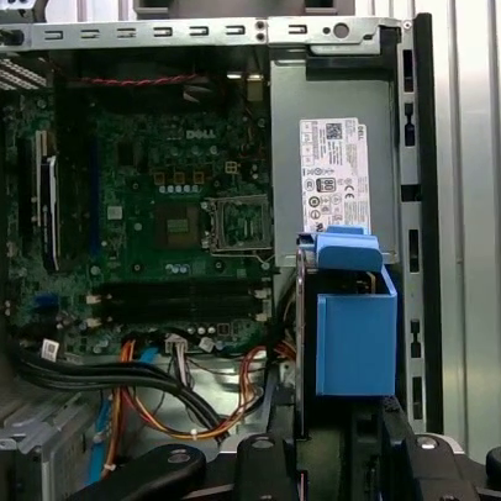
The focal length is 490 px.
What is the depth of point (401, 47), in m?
0.302
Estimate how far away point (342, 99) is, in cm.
31.2
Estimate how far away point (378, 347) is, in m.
0.124
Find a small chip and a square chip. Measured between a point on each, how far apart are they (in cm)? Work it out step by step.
Small chip: at (112, 211), depth ≈ 44.6 cm
Square chip: at (175, 220), depth ≈ 44.6 cm
Difference in the image plane ≈ 5.9 cm
Depth difference = 44.6 − 44.6 = 0.0 cm
Distance = √(difference in the image plane² + depth difference²) = √(5.9² + 0.0²) = 5.9 cm
